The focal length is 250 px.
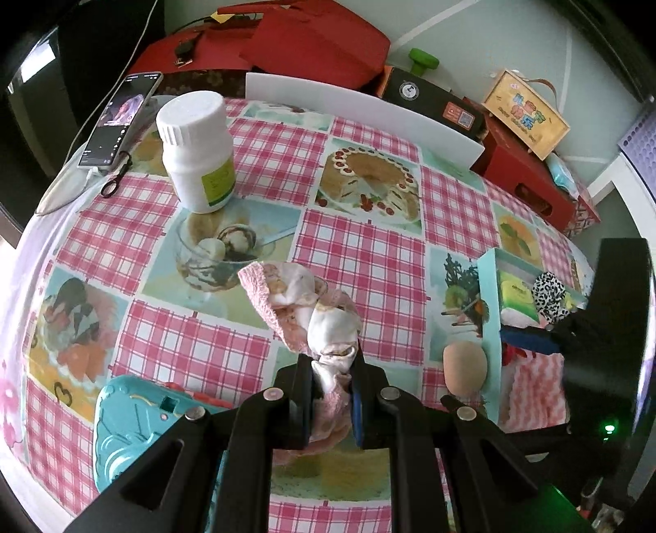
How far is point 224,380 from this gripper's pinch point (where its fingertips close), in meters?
0.084

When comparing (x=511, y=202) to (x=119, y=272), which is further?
(x=511, y=202)

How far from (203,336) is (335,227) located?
0.479 ft

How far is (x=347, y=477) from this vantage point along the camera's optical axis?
0.474ft

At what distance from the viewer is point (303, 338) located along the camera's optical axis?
3.86 inches

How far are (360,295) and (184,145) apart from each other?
175 mm

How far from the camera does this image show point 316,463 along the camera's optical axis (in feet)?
0.479

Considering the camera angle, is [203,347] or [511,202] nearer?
[203,347]

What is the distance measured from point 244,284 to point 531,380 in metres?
0.299

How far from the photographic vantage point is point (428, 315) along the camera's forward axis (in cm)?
20.8

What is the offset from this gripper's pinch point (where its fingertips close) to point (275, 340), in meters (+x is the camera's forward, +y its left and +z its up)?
(0.045, 0.036, -0.007)

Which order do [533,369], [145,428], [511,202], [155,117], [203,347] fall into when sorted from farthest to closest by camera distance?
1. [511,202]
2. [155,117]
3. [533,369]
4. [203,347]
5. [145,428]

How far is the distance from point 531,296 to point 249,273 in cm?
26.6

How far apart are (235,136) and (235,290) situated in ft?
0.627

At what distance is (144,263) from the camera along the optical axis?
175mm

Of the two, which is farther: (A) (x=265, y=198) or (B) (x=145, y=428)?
(A) (x=265, y=198)

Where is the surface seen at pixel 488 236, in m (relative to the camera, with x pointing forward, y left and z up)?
(0.272, -0.208, 0.059)

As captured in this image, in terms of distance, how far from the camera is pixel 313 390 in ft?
0.292

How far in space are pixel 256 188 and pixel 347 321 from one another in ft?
0.604

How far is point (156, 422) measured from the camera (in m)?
0.069

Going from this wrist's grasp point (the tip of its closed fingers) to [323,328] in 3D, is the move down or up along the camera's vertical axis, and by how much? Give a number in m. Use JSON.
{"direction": "up", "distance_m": 0.017}

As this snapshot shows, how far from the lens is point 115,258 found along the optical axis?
16.7 cm

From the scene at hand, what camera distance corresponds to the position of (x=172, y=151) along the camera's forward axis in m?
0.134

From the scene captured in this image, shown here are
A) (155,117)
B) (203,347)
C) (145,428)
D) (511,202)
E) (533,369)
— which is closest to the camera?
(145,428)

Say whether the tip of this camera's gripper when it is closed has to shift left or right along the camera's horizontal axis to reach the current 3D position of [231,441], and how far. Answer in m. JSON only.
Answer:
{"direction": "left", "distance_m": 0.026}

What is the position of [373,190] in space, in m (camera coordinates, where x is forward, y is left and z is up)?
(0.255, -0.050, 0.098)

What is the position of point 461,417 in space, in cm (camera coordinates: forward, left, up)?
(6.2, -4.2, -4.3)
